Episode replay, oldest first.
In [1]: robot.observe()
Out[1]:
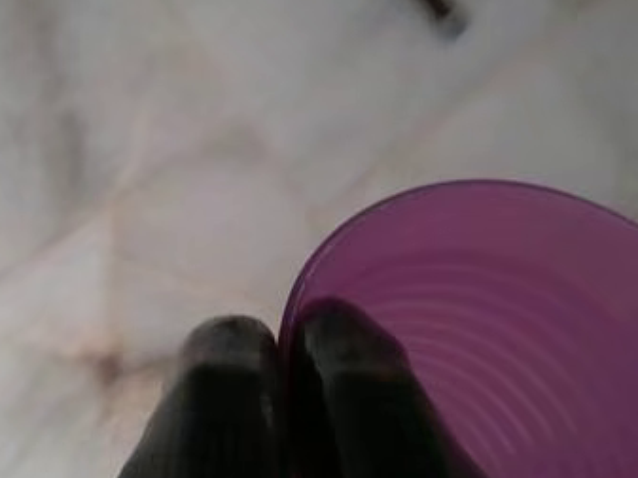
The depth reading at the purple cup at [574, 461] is 0.140 m.
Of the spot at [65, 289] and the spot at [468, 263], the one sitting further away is the spot at [65, 289].
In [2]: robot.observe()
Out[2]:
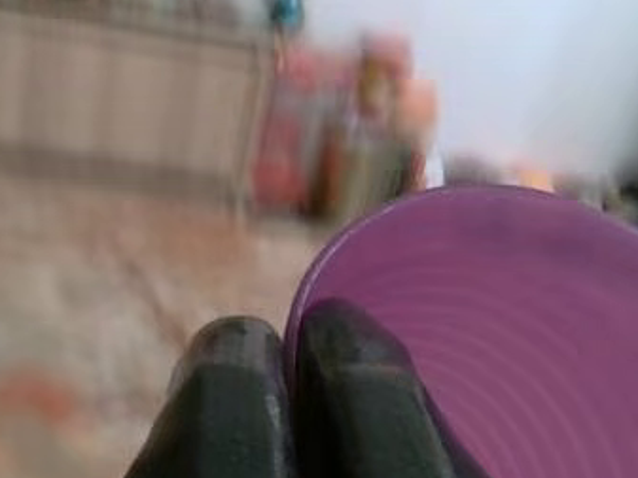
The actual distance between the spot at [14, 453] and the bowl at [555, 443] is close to 0.303 m.
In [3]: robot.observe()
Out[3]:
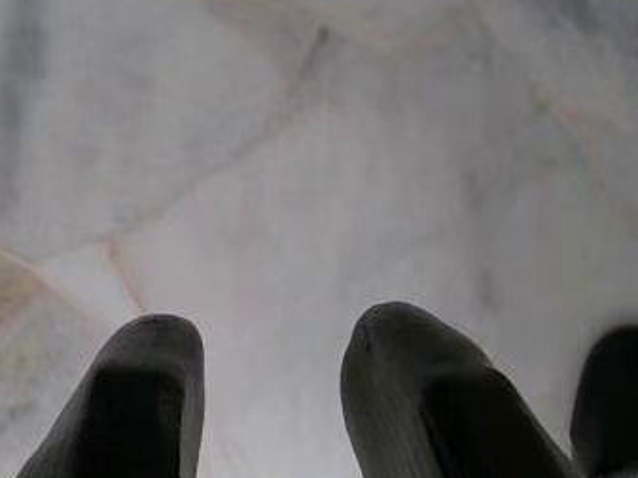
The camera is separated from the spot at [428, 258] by 0.661 m.
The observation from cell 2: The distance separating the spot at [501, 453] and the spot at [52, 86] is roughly 0.778 m.
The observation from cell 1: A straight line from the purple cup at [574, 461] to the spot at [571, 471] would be 0.002 m long.
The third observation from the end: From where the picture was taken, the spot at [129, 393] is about 0.648 m away.
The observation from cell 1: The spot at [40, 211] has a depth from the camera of 0.665 m.
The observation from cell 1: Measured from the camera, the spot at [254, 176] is 0.678 m away.
